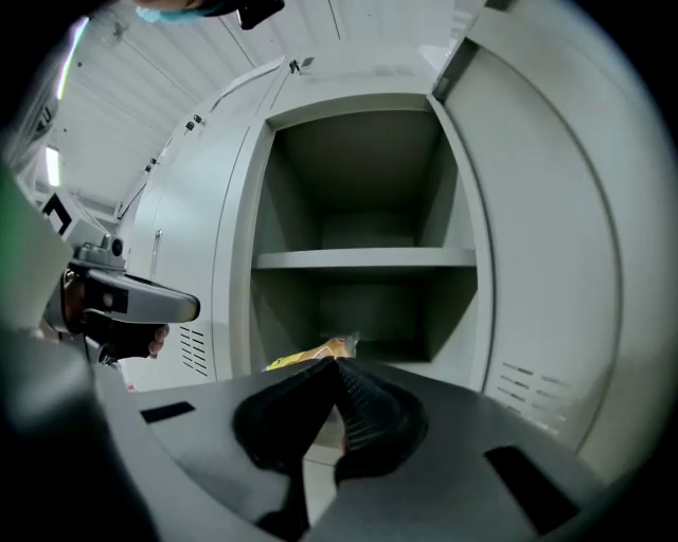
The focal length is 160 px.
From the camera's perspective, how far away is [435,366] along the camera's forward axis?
28.0 centimetres

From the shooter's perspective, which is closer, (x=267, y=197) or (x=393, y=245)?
(x=267, y=197)

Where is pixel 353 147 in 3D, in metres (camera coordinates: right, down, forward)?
(0.028, -0.249, 0.264)

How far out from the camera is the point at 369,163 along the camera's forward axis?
30.9 centimetres

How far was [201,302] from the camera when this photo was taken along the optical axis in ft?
0.526

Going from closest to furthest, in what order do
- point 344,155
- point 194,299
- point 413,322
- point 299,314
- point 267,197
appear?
point 194,299 < point 267,197 < point 344,155 < point 299,314 < point 413,322

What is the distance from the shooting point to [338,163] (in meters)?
0.314

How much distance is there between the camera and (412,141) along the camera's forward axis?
9.23 inches

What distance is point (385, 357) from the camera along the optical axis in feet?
1.204

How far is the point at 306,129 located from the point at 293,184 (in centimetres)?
13.9

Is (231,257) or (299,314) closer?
(231,257)

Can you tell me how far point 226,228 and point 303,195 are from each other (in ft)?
0.945

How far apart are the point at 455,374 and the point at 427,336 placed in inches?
6.24

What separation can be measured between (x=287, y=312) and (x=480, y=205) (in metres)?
0.352

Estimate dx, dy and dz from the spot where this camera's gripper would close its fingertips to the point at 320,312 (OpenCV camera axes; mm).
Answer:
(-56, 78, 431)

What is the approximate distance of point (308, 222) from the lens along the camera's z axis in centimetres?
44.7

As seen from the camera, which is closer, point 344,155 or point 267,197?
point 267,197

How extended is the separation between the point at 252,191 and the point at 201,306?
15.8cm

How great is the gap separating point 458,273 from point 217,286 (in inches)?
13.25

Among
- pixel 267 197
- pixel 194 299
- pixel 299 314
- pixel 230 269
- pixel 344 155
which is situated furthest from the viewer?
pixel 299 314

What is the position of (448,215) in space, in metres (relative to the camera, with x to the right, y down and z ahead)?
(0.195, -0.106, 0.242)

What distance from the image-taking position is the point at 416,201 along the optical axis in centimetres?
43.3

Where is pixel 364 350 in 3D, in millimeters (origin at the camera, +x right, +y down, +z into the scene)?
(72, 211, 416)

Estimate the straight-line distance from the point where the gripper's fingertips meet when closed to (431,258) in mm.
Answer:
144

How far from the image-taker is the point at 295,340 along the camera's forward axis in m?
0.358

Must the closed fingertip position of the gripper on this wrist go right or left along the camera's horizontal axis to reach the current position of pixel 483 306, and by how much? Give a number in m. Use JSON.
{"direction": "right", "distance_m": 0.126}

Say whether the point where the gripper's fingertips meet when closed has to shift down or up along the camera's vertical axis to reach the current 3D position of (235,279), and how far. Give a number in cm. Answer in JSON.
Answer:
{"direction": "up", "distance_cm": 4.7}
